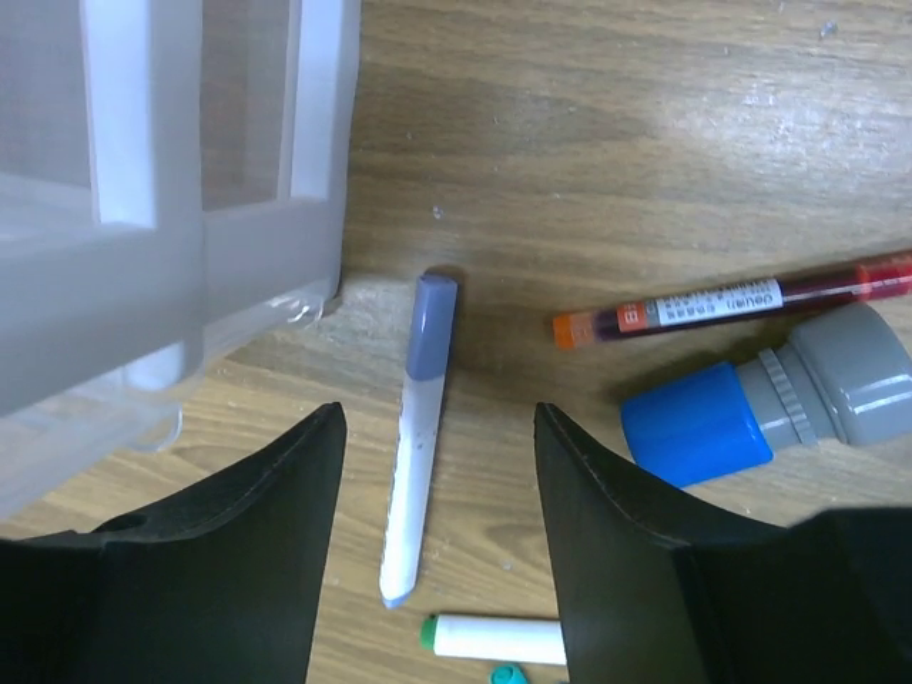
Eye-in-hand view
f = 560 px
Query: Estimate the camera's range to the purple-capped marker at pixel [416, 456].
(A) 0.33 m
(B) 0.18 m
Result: (B) 0.18 m
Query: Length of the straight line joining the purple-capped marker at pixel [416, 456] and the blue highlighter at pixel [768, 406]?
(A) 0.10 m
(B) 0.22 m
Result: (A) 0.10 m
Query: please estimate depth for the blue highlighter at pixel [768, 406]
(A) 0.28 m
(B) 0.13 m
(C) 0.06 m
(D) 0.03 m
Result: (B) 0.13 m
